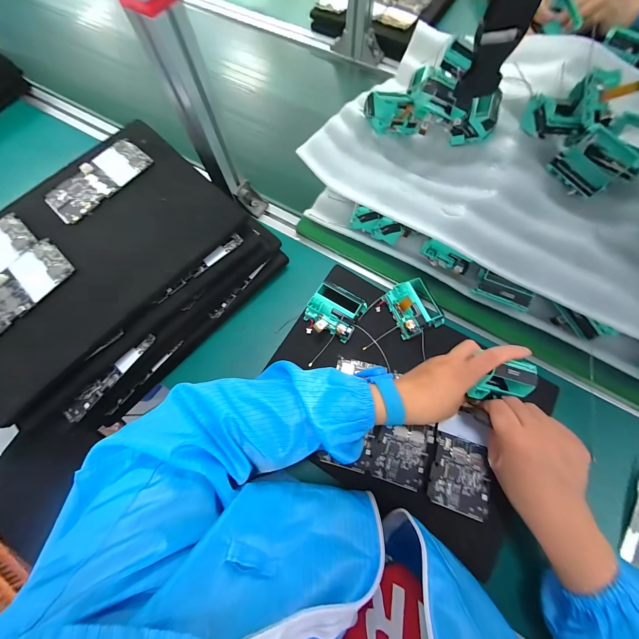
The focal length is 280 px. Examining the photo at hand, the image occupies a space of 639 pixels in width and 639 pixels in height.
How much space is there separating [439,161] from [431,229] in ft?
0.402

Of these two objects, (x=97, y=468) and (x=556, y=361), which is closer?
(x=97, y=468)

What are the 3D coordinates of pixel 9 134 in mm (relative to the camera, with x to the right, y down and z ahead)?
(-647, -386, 577)

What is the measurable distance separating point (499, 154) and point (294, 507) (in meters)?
0.507

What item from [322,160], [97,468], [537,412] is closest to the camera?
[97,468]

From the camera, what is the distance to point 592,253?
0.338m

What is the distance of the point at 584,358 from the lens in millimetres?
363

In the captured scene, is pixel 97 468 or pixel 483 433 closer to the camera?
pixel 97 468

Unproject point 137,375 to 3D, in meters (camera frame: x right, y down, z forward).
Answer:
(-0.230, 0.071, 0.348)

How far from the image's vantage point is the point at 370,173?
15.15 inches

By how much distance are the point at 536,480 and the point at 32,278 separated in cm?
57.0

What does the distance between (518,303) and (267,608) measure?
39.5cm

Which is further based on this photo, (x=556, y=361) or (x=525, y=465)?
(x=556, y=361)

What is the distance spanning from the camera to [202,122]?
1.105 ft

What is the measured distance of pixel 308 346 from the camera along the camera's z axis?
38.0cm

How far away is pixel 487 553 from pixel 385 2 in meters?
0.997

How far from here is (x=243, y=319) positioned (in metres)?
0.442

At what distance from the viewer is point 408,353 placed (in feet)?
1.217

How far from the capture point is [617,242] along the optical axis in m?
0.338

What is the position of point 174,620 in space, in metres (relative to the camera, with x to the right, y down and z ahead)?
(-0.077, 0.160, 0.146)

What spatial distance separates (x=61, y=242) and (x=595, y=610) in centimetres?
64.9

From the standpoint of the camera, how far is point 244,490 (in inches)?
9.88

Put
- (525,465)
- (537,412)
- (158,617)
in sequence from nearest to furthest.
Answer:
(158,617) < (525,465) < (537,412)
